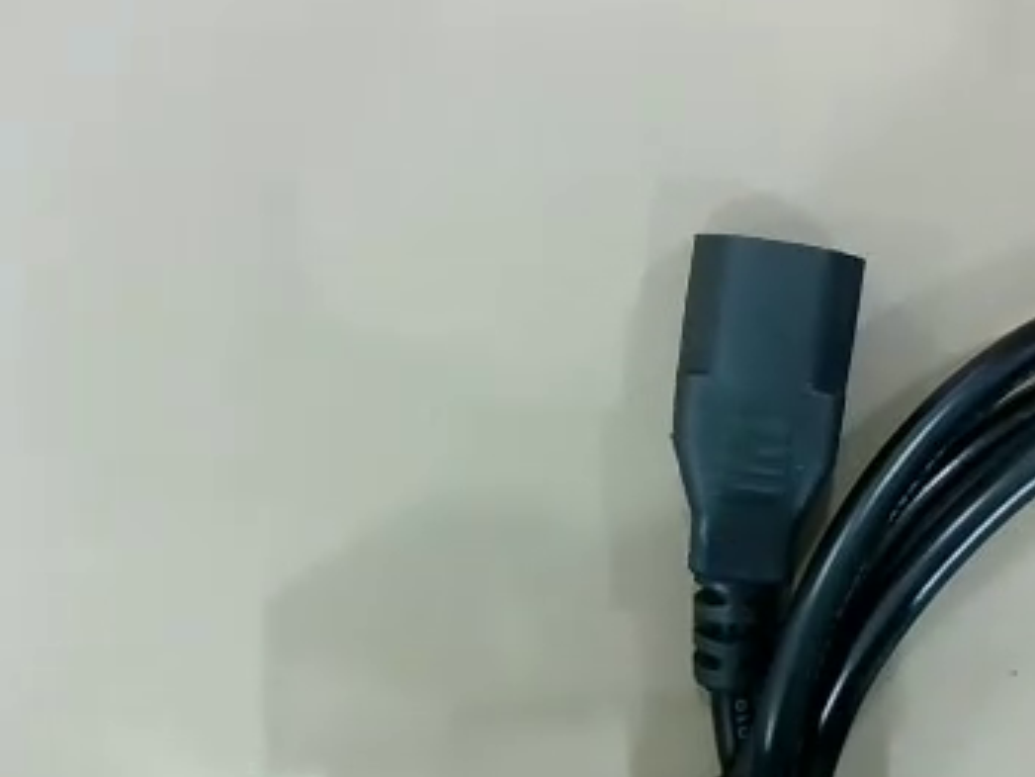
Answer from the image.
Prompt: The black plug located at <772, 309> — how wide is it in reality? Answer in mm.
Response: about 20 mm

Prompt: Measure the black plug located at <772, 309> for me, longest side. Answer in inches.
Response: about 2.4 in

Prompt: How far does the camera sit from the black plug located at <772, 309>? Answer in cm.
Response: about 13.1 cm

